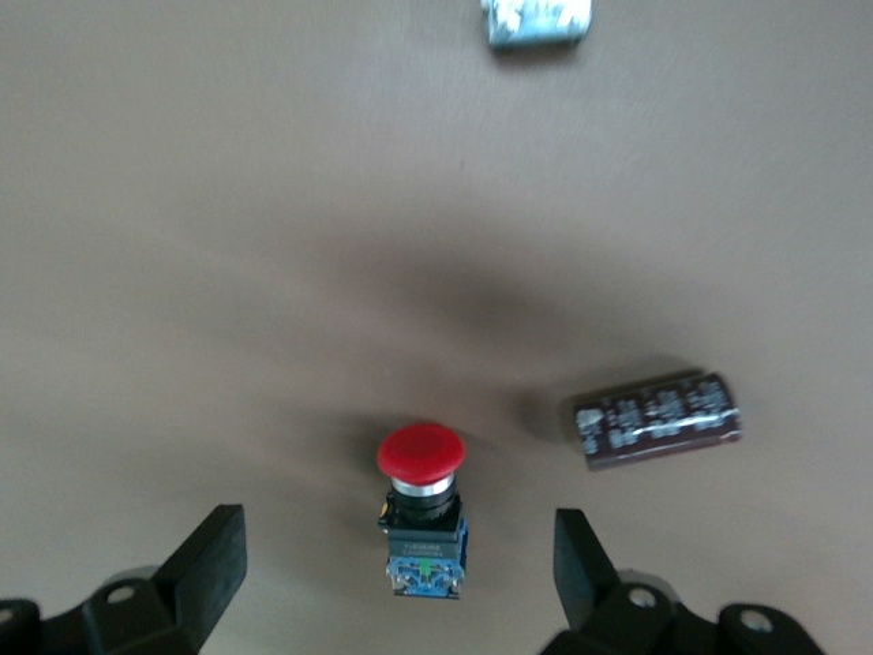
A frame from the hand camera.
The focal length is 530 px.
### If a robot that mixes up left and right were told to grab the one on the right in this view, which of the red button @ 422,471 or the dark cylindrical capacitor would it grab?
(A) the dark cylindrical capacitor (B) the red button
(B) the red button

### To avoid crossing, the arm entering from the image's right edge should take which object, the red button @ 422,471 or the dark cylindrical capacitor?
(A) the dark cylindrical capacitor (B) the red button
(A) the dark cylindrical capacitor

